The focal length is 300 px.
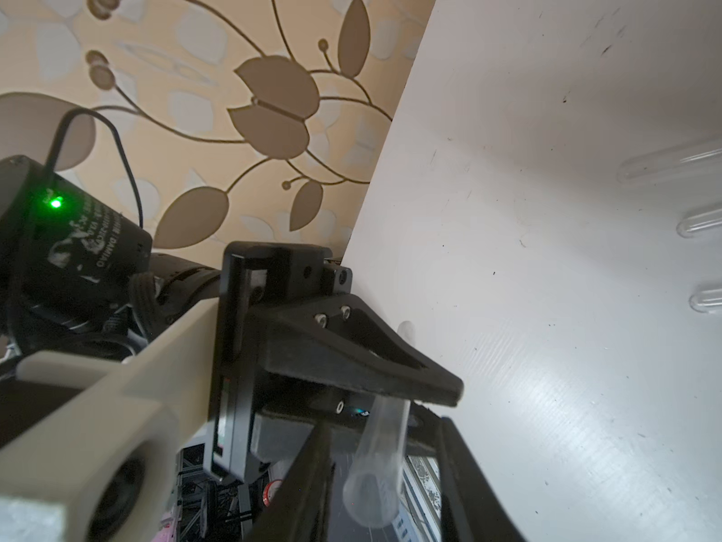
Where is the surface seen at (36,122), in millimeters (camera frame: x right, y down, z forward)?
(-427, -183, 420)

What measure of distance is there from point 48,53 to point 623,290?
0.666 meters

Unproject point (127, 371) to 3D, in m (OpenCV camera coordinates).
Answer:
(-0.071, 0.028, 0.097)

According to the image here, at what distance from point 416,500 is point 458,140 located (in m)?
0.432

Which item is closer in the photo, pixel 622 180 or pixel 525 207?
pixel 622 180

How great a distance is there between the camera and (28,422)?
77 millimetres

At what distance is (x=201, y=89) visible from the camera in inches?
18.20

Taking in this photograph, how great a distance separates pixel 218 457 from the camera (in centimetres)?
14.6

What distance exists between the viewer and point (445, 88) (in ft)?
1.348

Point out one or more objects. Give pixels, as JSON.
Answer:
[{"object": "unplugged test tube", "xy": [378, 440]}]

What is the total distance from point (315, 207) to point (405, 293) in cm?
30.5

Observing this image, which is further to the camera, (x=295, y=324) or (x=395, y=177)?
(x=395, y=177)

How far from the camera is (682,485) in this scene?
19.1 centimetres

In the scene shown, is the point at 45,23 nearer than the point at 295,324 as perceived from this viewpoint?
No

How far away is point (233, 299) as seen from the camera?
0.141 metres

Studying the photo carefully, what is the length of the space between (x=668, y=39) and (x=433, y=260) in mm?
274

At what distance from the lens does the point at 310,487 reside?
0.236 feet

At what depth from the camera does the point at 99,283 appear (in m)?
0.162
